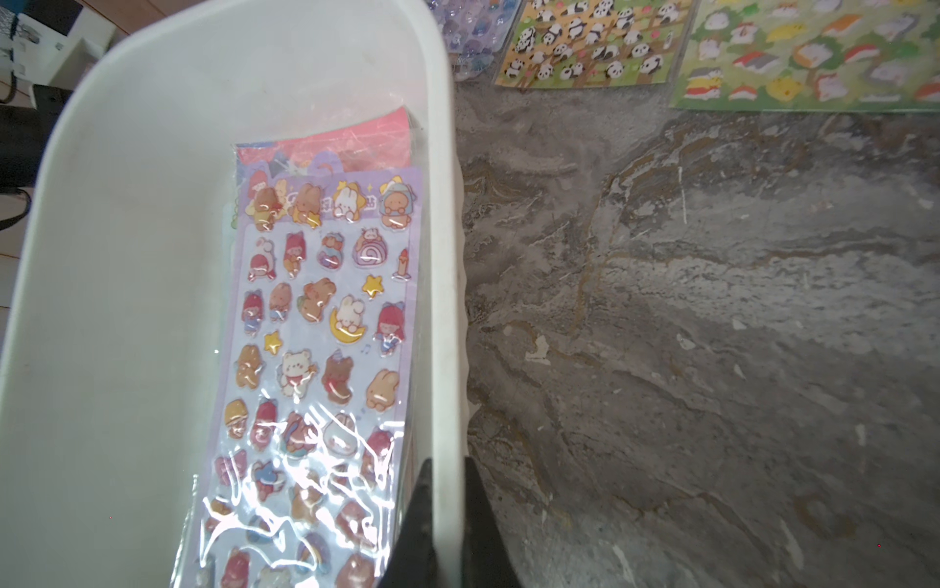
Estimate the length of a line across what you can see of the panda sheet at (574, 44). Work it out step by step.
True size: about 9.6 cm
Edge pixels: (513, 44), (681, 44)
Size in the image = 681 - 513 = 168 px
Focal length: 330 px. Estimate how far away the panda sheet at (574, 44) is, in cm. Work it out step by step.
Depth = focal length * true size / size in the image = 330 * 9.6 / 168 = 18.9 cm
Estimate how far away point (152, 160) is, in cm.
14.2
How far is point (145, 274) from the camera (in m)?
0.144
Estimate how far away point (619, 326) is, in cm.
15.2
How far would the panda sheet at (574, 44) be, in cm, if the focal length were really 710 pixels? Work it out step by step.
Depth = focal length * true size / size in the image = 710 * 9.6 / 168 = 40.6 cm
